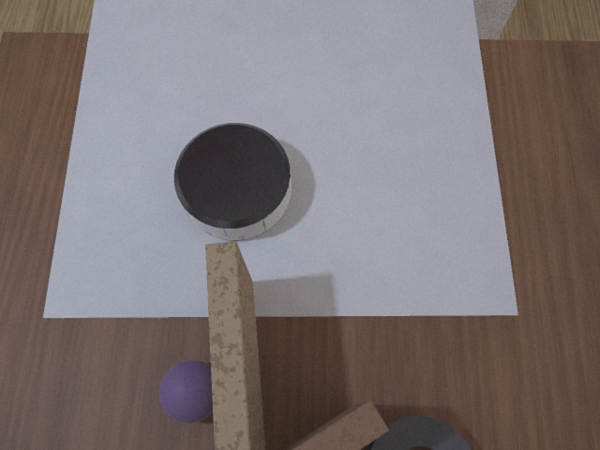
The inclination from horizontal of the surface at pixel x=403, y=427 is 0 degrees.
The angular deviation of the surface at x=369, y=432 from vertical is 90 degrees.
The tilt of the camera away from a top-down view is 20 degrees.
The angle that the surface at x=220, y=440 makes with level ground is 1 degree.
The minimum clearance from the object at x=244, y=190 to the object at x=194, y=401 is 9.0 centimeters.
